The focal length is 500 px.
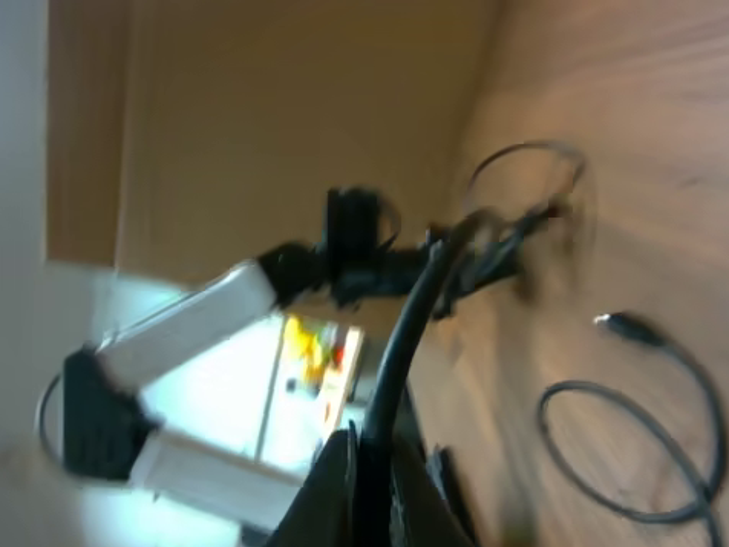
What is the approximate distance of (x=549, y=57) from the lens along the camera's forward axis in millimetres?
592

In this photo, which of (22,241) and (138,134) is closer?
(138,134)

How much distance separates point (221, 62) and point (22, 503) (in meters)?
3.080

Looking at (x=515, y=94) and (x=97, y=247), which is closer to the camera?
(x=515, y=94)

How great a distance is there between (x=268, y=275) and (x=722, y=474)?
0.405m

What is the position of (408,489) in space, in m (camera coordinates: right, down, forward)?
(0.006, 0.029, 0.068)

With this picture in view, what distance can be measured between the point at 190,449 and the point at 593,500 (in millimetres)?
349

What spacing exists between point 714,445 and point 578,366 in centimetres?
14.0

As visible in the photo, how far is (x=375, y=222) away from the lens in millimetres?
565

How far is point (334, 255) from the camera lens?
0.556 meters

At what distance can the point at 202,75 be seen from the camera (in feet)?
2.867

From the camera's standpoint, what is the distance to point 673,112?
36.0cm

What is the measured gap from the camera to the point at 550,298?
0.476 meters

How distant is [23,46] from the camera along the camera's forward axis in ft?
6.780

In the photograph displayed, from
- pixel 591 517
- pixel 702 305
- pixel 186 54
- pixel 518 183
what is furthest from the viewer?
pixel 186 54

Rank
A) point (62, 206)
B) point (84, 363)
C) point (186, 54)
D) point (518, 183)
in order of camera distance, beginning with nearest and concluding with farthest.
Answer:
1. point (84, 363)
2. point (518, 183)
3. point (186, 54)
4. point (62, 206)

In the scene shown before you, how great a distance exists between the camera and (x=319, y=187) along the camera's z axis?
93.7cm

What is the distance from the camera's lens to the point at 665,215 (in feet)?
1.133

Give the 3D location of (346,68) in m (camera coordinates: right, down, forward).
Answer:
(-0.031, -0.361, 0.872)

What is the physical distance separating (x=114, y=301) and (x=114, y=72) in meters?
1.889

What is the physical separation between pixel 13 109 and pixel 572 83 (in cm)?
243.4

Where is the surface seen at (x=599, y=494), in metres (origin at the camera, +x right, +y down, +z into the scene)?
(0.170, 0.159, 0.354)

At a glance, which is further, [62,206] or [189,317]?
[62,206]
